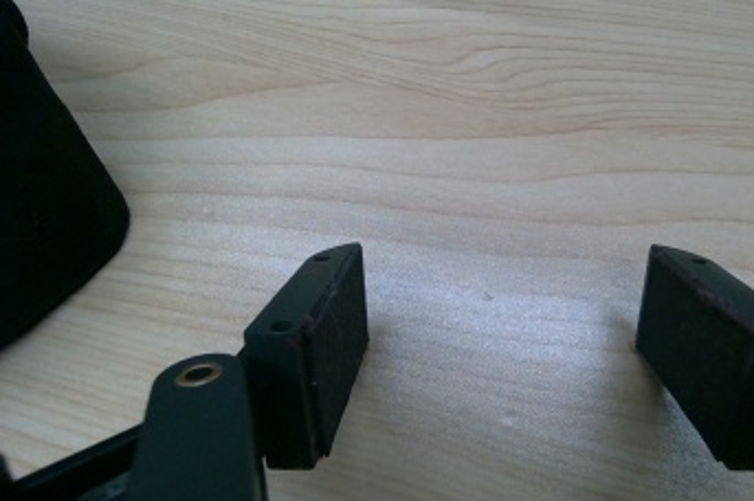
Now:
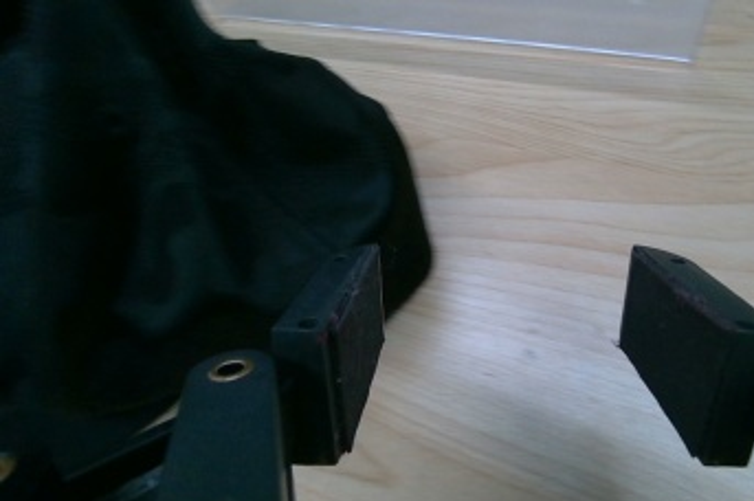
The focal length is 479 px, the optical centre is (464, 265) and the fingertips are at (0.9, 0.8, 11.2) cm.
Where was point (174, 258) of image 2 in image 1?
out of view
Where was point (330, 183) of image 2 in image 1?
out of view
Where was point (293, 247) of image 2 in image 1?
out of view
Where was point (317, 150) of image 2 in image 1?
out of view
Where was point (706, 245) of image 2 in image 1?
[490, 188]
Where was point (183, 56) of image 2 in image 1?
out of view
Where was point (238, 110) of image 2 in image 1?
out of view
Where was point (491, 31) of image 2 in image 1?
out of view
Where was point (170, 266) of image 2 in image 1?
out of view
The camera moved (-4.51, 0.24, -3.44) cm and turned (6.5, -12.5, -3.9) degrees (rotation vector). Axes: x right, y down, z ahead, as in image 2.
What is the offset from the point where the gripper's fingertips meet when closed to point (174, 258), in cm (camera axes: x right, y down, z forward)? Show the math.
Same point in image 1: out of view, so can't triangulate
Estimated depth ≈ 12.2 cm
Right of the camera = (x - centre x) × depth / focal length = (174 - 464) × 12.2 / 479 = -7.4 cm
Down from the camera = (y - centre y) × depth / focal length = (258 - 265) × 12.2 / 479 = -0.2 cm
Offset = (right, down, depth) - fingertips = (-7.4, -0.2, 12.2) - (0.9, 0.8, 11.2) = (-8.3, -1.0, 1.0) cm
Would the fingertips close on that exact spot? no
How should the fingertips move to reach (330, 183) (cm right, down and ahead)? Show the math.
Same point in image 1: out of view, so can't triangulate
Estimated depth ≈ 13.6 cm
Right of the camera = (x - centre x) × depth / focal length = (330 - 464) × 13.6 / 479 = -3.8 cm
Down from the camera = (y - centre y) × depth / focal length = (183 - 265) × 13.6 / 479 = -2.3 cm
Offset = (right, down, depth) - fingertips = (-3.8, -2.3, 13.6) - (0.9, 0.8, 11.2) = (-4.7, -3.1, 2.4) cm
Would the fingertips close on that exact spot? no
